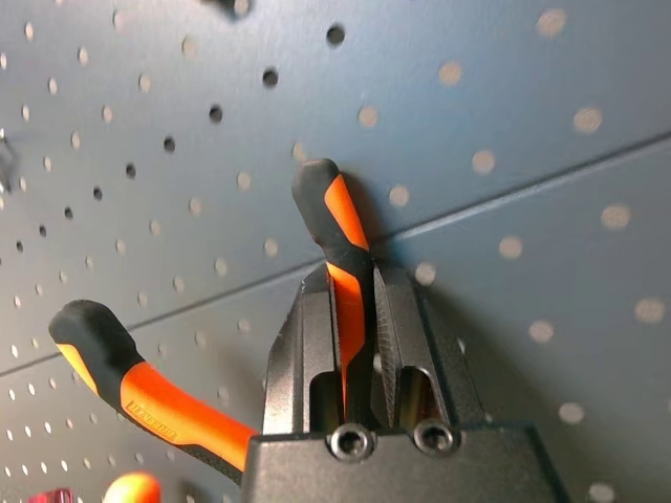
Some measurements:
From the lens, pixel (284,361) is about 90 millimeters away.
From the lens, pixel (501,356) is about 138 millimeters away.
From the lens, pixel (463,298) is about 140 millimeters away.
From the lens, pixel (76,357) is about 127 millimeters away.
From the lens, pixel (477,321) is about 139 millimeters away.
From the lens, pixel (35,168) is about 222 millimeters away.
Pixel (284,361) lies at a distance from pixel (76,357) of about 79 millimeters.
